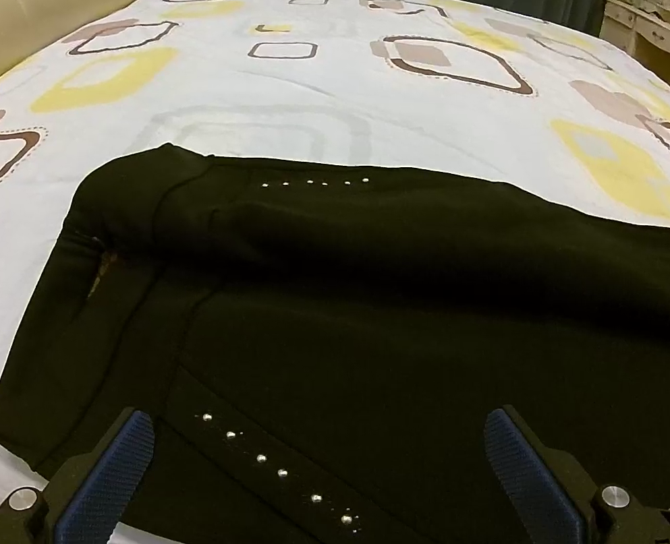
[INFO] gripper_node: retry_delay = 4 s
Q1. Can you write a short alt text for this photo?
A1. A dark garment with rows of shiny studs lies on a patterned bed sheet in front of two gripper fingers.

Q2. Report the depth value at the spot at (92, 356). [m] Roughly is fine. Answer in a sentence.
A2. The spot at (92, 356) sits 0.21 m from the camera.

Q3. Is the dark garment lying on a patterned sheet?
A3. Yes, it is lying on a white sheet with a pattern of rounded shapes.

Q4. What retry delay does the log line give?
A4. The log line gives a retry delay of 4 s.

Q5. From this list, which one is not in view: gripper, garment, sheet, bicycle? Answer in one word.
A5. Bicycle

